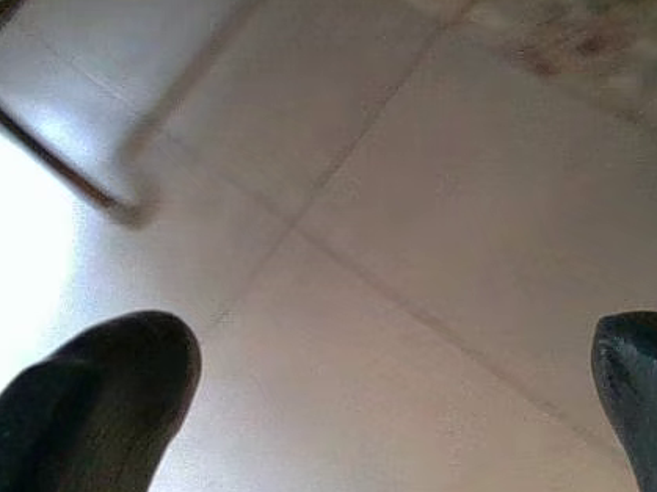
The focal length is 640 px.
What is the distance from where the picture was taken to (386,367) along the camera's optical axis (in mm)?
675

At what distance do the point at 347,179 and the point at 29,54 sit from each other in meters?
0.484

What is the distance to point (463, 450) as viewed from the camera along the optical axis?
0.637 metres

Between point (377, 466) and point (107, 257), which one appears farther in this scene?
point (107, 257)

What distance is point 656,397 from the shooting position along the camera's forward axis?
0.079 m

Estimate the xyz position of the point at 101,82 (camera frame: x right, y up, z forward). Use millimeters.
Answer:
(-298, 215, 855)

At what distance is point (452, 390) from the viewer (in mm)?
655

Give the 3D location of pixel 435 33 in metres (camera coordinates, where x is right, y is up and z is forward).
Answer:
(0.136, 0.268, 0.800)

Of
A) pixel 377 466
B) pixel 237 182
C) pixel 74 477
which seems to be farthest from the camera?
pixel 237 182

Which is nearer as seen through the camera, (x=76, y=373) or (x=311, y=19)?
(x=76, y=373)

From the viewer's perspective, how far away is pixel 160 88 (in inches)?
32.98

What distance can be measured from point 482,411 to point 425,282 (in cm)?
14.9

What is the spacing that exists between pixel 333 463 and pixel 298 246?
9.53 inches

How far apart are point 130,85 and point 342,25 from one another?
0.287 meters

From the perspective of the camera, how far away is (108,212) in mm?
764

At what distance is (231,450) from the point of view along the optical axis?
681 mm

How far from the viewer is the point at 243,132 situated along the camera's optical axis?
796 millimetres

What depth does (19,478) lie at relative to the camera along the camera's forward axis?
0.196 feet

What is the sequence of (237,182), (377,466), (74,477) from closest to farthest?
(74,477)
(377,466)
(237,182)

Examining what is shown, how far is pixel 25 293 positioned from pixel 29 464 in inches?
31.77

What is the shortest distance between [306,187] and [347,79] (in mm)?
154

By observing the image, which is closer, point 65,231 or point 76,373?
point 76,373

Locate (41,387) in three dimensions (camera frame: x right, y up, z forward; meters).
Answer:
(-0.031, -0.016, 0.070)
